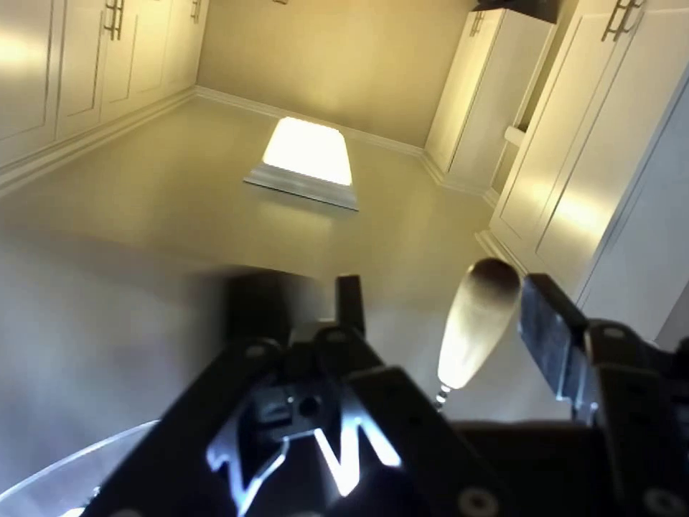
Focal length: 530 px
<question>Relative to the point at x=687, y=123, how far back does the point at x=475, y=156 sit?
a: 4.58 metres
b: 2.15 metres</question>
<answer>b</answer>
<question>Quick check: how far is the point at x=475, y=156 from the point at x=582, y=51?
a: 0.32 metres
b: 0.70 metres
c: 0.14 metres
d: 1.53 metres</question>
<answer>d</answer>
<question>Distance from camera to the point at x=458, y=175: does it exceed 2 metres?
a: No
b: Yes</question>
<answer>b</answer>
